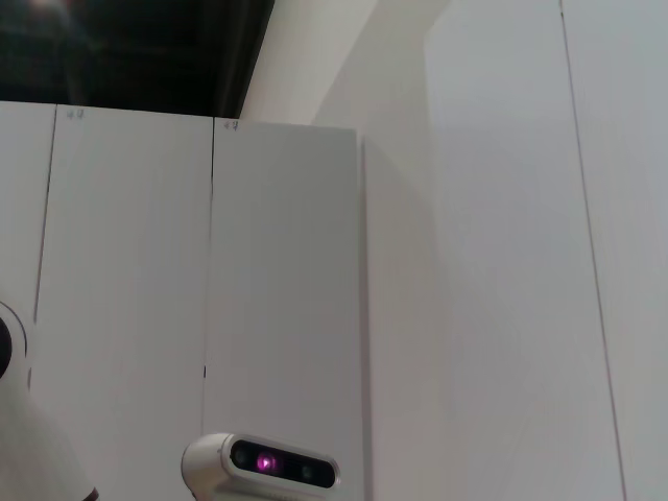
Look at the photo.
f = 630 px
the depth at pixel (551, 286) (meters)? Just the number.
0.80
What's the straight distance from pixel (73, 204) over to pixel (551, 286) (meters)? Just the number.
1.10
So how far away from us is pixel (100, 41) in this picture (meters)? Just the number.
3.93
Depth reading at pixel (163, 403) (meters)? Just the number.
1.37
What's the camera's distance to pixel (73, 204) (meters)? Just the number.
1.45
Pixel (344, 270) and pixel (427, 347): which one is nearer to the camera?
pixel (427, 347)
Estimate the distance from the camera to pixel (115, 273). Give it in meters. Just the number.
1.43
I need the actual distance from pixel (163, 403) to pixel (115, 273), not the on-screen one. Give it in meters. Just the number.
0.31
